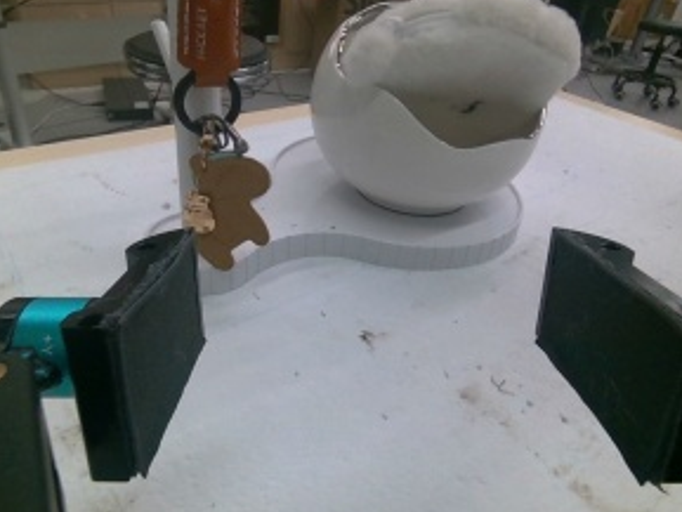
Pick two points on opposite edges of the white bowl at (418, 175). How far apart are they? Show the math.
Physical size ≈ 12.1 cm
Opposite edges: (320, 62), (501, 186)
Size in the image = √((501 − 320)² + (186 − 62)²) = 219 px
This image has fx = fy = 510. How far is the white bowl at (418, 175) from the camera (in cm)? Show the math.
Distance from the camera = focal length × physical size ÷ size in the image = 510 × 12.1 ÷ 219 = 28.2 cm
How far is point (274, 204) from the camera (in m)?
0.30
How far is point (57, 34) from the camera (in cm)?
157.5
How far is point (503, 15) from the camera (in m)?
0.23
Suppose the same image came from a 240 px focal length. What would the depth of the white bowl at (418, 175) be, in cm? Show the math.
Distance from the camera = focal length × physical size ÷ size in the image = 240 × 12.1 ÷ 219 = 13.3 cm
